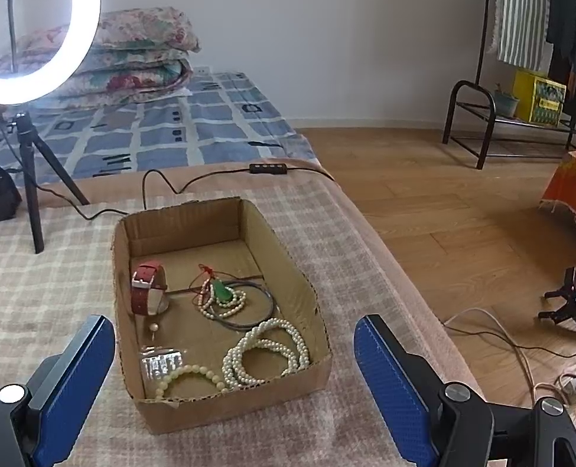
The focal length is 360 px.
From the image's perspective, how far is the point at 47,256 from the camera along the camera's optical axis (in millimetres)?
419

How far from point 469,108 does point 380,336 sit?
187.8 centimetres

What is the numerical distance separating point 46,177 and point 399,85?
176.3cm

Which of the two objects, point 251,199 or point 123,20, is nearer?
point 251,199

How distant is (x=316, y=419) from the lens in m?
0.286

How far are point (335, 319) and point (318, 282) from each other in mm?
57

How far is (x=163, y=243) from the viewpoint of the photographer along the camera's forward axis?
0.440 m

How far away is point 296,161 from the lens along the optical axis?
2.297ft

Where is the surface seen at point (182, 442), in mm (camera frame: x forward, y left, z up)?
(256, 80, -174)

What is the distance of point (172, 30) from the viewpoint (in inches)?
37.23

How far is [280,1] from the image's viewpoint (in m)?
1.411

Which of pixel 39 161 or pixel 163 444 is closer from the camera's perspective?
pixel 163 444

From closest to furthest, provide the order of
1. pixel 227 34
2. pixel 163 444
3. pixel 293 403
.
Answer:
pixel 163 444 < pixel 293 403 < pixel 227 34

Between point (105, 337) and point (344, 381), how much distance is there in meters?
0.270

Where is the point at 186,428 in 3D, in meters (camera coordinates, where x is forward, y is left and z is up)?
(0.262, 0.078, -0.163)

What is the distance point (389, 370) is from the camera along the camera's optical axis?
91mm

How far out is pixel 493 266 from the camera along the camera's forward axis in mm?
995

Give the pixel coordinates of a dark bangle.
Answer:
(266, 311)

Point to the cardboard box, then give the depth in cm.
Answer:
(301,278), 34.5 cm
